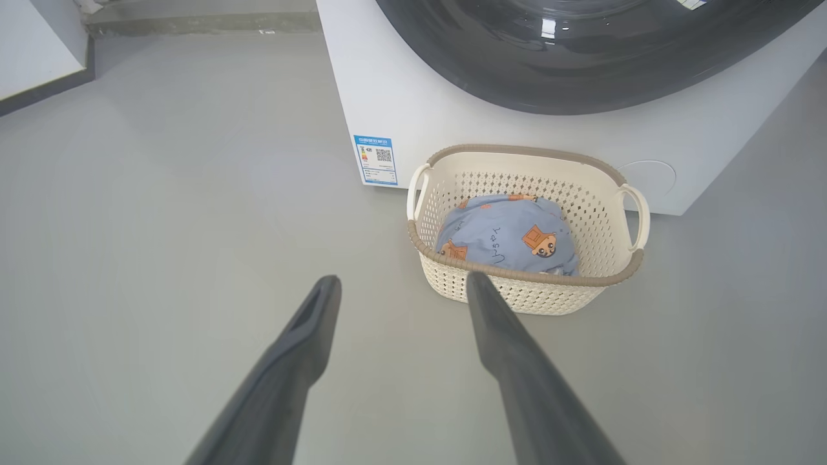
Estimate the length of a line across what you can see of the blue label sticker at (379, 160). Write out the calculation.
True span ≈ 6.5 cm
Endpoints: (359, 164), (394, 158)
Apparent span = sqrt((394 - 359)^2 + (164 - 158)^2) = 36 px
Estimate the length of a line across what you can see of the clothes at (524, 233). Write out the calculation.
True span ≈ 19.6 cm
Endpoints: (444, 222), (573, 240)
Apparent span = sqrt((573 - 444)^2 + (240 - 222)^2) = 130 px
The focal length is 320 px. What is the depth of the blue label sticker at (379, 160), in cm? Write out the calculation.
Distance from the camera = focal length * true span / apparent span = 320 * 6.5 / 36 = 57.8 cm
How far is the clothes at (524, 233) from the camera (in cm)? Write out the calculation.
Distance from the camera = focal length * true span / apparent span = 320 * 19.6 / 130 = 48.2 cm
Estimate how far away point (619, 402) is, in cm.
38.3
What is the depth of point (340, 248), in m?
0.552
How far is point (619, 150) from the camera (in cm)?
45.1
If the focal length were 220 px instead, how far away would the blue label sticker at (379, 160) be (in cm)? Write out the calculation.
Distance from the camera = focal length * true span / apparent span = 220 * 6.5 / 36 = 39.7 cm
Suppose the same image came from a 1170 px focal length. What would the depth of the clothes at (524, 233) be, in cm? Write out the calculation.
Distance from the camera = focal length * true span / apparent span = 1170 * 19.6 / 130 = 176.4 cm
